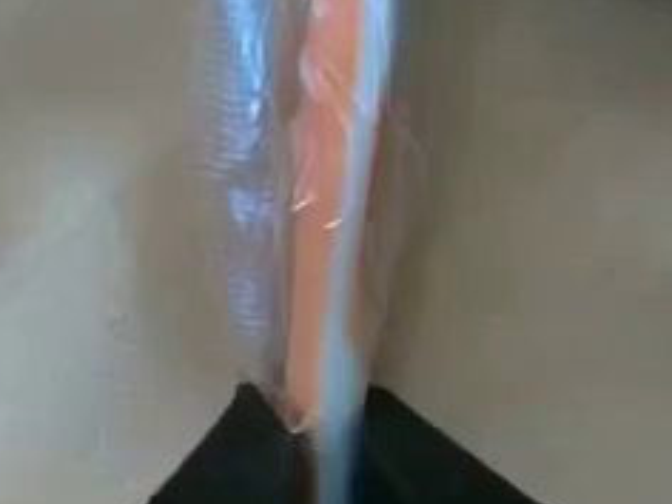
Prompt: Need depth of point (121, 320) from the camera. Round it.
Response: about 10 centimetres

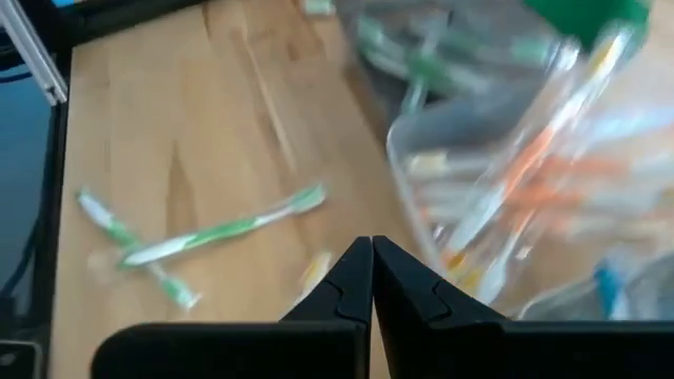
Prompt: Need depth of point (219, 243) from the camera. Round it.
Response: about 29 centimetres

